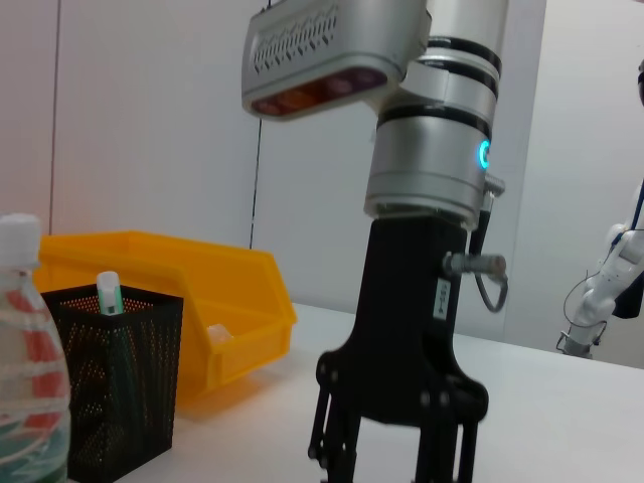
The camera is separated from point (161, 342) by 40.7 centimeters.
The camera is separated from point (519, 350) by 78.3 centimeters.
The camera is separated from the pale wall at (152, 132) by 73.9 centimeters.
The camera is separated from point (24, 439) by 24.5 centimeters.
